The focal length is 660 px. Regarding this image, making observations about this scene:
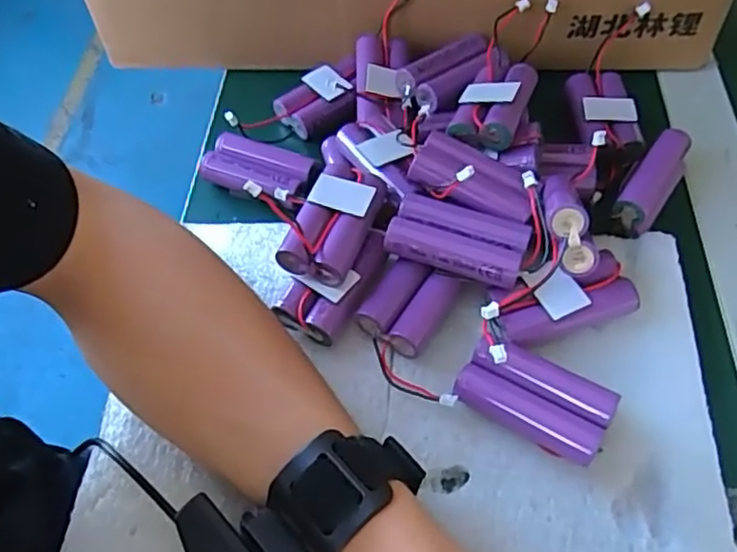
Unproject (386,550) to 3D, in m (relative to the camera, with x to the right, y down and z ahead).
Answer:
(0.006, 0.093, 0.225)

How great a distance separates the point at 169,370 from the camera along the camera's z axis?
0.27m

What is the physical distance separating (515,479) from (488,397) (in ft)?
0.12

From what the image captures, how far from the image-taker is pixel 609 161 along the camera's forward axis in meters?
0.40

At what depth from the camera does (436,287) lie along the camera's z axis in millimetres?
332

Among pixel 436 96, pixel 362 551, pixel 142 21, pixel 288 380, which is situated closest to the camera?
pixel 362 551

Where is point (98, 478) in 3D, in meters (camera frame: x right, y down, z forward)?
(-0.123, 0.092, 0.299)

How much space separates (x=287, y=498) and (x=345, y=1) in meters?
0.30

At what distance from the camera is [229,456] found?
0.26 meters

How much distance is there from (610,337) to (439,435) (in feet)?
0.33

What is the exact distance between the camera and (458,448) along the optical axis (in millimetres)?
301

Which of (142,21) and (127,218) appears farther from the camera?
(142,21)

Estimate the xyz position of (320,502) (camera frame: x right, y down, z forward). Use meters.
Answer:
(-0.017, 0.080, 0.233)

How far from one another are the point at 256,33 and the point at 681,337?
1.026 feet

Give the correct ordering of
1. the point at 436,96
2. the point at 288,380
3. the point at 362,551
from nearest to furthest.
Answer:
the point at 362,551 < the point at 288,380 < the point at 436,96

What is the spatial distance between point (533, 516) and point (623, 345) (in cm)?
9.7

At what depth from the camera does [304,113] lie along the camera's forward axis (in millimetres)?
426

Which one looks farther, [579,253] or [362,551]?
[579,253]

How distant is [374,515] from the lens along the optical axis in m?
0.23

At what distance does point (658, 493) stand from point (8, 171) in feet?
0.99

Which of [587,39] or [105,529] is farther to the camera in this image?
[587,39]

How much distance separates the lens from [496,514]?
28.7 cm

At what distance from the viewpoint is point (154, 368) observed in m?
0.27
